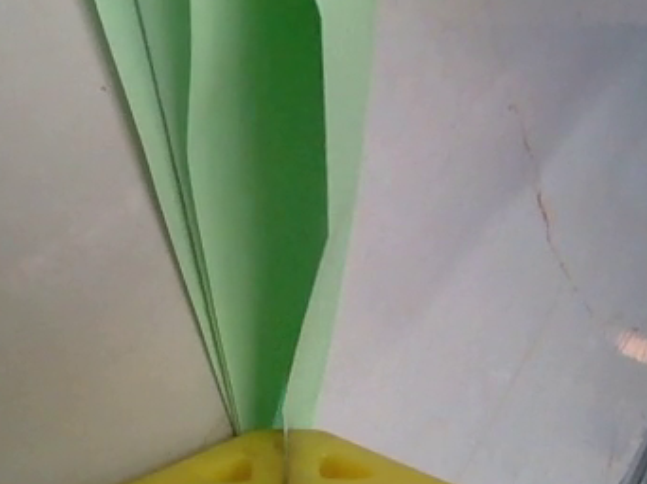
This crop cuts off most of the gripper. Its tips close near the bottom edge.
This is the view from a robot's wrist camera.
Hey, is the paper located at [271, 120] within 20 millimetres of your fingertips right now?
No

